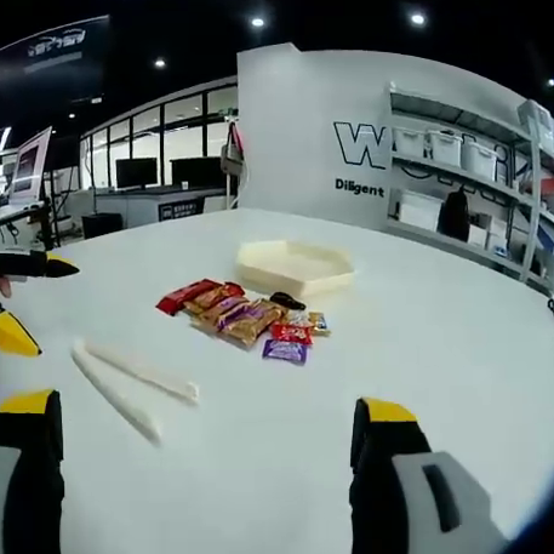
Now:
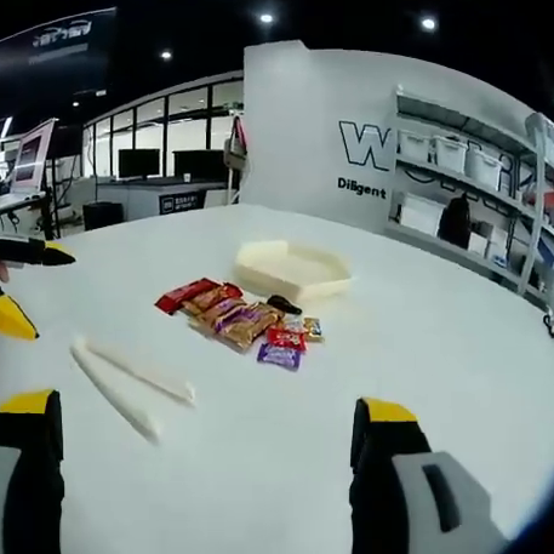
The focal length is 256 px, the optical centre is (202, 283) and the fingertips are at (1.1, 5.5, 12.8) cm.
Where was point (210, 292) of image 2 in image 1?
[211, 292]
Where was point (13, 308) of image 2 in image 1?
[14, 325]
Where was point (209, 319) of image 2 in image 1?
[211, 318]
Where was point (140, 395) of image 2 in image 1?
[141, 395]
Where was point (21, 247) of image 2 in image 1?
[23, 260]
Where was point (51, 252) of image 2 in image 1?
[54, 264]
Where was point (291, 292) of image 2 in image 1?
[294, 288]
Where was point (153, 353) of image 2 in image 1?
[154, 353]
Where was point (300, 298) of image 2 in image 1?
[303, 294]
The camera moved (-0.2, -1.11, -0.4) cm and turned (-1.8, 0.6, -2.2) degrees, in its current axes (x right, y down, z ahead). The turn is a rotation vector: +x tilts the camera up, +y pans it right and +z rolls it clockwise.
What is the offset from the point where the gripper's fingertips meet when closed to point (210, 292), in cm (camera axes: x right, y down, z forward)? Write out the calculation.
Match in image 1: (211, 292)
Lens distortion: small
With the camera's turn undone = (211, 292) rotated by (1.8, -0.6, 2.2) degrees = (208, 284)
Disparity in y = 284 - 292 = -8 px, too small to triangulate
Estimated depth: about 33.4 cm
Right of the camera = (x - centre x) * depth / focal length = (210 - 202) * 33.4 / 256 = 1.0 cm
Down from the camera = (y - centre y) * depth / focal length = (292 - 283) * 33.4 / 256 = 1.2 cm
From the fingertips = (right, down, depth) - fingertips = (1.0, 1.2, 33.4) - (1.1, 5.5, 12.8) = (-0.1, -4.3, 20.6) cm
If I closed now, would that point be between the fingertips? no
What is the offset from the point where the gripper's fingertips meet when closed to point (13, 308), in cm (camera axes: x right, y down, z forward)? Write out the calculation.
Match in image 1: (14, 325)
Lens distortion: too large to triangulate
Estimated depth: about 16.2 cm
Right of the camera: about -14.9 cm
Down from the camera: about 2.0 cm
From the fingertips = (right, down, depth) - fingertips = (-14.9, 2.0, 16.2) - (1.1, 5.5, 12.8) = (-16.0, -3.5, 3.4) cm
If I closed now, would that point be between the fingertips? no
